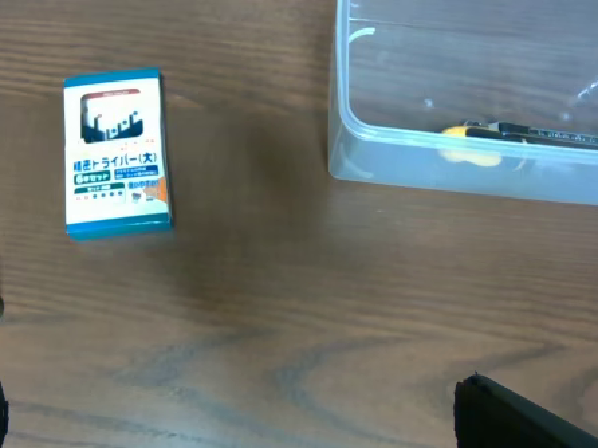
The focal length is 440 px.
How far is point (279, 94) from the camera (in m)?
0.375
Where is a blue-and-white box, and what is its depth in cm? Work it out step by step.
Position in the image: (117, 183)
Edge pixels: (64, 159), (163, 150)
Size in the image = sqrt((163 - 64)**2 + (159 - 150)**2) = 99 px
Actual size ~ 7.6 cm
Distance from the camera = focal length * actual size / size in the image = 440 * 7.6 / 99 = 33.8 cm
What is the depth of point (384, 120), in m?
0.369
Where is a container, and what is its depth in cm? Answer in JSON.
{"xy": [550, 65], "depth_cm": 38.7}
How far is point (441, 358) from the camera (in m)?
0.317
